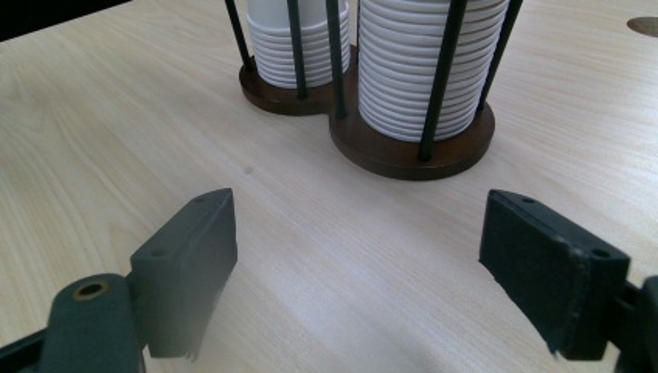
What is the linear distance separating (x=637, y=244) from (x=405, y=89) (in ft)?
0.437

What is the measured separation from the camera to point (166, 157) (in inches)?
8.92

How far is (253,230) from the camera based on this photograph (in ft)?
0.593

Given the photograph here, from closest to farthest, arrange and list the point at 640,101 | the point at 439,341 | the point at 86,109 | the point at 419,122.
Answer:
the point at 439,341 < the point at 419,122 < the point at 640,101 < the point at 86,109

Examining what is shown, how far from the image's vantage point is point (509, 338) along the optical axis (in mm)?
135

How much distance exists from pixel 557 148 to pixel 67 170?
318 millimetres

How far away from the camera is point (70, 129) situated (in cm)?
25.6

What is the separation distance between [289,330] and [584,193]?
0.171 metres

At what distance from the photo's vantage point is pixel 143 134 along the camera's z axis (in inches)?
9.66

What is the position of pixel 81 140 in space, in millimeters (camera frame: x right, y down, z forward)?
(-181, -33, 245)

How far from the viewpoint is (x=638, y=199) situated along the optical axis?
0.177 meters

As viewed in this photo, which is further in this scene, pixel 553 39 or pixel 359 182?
pixel 553 39

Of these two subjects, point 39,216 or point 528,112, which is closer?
point 39,216

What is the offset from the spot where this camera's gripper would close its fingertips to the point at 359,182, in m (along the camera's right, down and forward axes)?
(0.009, -0.009, 0.086)

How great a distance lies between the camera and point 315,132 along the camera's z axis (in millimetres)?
233

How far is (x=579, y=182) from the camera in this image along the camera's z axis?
188 millimetres

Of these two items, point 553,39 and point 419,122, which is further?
point 553,39

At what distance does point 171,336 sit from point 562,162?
221 mm

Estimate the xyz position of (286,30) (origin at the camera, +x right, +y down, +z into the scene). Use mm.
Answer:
(-28, -102, 221)

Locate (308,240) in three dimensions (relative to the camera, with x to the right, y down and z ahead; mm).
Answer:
(-10, 28, 174)

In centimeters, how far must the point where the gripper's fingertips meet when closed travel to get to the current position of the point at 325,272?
6.0

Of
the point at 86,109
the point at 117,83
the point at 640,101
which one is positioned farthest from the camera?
the point at 117,83

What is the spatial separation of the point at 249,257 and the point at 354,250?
0.174 ft

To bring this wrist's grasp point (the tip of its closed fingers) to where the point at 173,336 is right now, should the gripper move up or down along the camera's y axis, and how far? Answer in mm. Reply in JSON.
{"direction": "down", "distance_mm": 24}

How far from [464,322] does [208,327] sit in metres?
0.110

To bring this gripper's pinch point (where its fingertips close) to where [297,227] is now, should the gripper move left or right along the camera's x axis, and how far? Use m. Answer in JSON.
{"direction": "left", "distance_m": 0.025}

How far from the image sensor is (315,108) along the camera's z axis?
9.58 inches
